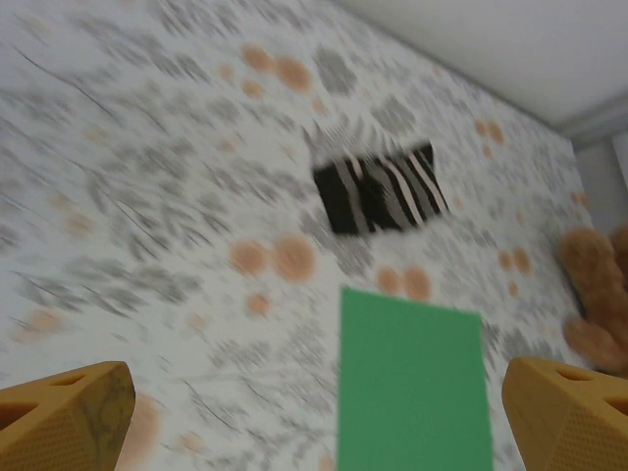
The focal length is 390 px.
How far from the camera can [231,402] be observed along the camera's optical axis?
0.269 metres

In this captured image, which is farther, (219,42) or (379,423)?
(219,42)

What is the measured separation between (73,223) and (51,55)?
12.6cm

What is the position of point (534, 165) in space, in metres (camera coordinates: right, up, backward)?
(0.368, 0.116, -0.629)

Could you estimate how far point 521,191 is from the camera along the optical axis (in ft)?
1.900

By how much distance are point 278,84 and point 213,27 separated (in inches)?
3.03

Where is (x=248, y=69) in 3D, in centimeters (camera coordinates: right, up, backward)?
(-5.8, 15.8, -36.4)

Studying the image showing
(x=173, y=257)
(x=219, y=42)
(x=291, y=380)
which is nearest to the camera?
(x=173, y=257)

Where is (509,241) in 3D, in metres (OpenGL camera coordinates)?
(0.272, -0.008, -0.522)

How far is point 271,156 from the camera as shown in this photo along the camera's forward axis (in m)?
0.349

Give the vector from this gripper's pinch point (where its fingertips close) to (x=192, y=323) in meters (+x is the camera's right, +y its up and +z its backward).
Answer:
(-0.084, -0.027, -0.177)

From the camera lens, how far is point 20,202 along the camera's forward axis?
237 millimetres

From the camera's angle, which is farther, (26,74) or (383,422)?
(383,422)

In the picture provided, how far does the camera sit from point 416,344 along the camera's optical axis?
37.7 cm

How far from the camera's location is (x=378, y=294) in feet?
1.212

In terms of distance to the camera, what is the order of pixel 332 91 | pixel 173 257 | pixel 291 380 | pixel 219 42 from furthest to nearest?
pixel 332 91 > pixel 219 42 > pixel 291 380 > pixel 173 257

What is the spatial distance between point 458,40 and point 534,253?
33.9 centimetres

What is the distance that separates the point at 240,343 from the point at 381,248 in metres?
0.174

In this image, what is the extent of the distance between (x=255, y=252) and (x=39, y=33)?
220 millimetres

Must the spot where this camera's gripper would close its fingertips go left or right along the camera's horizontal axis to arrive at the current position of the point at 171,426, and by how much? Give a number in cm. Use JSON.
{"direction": "left", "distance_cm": 9.1}

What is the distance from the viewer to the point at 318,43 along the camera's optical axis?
42.8 centimetres

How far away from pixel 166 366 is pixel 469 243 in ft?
1.214

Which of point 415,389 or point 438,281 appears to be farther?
point 438,281

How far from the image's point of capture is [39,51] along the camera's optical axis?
0.882 ft

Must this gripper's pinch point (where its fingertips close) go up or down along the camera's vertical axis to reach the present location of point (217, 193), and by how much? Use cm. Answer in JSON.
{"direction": "up", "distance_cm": 6.9}

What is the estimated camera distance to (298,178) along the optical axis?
14.14 inches

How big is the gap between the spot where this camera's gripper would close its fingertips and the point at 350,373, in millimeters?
250
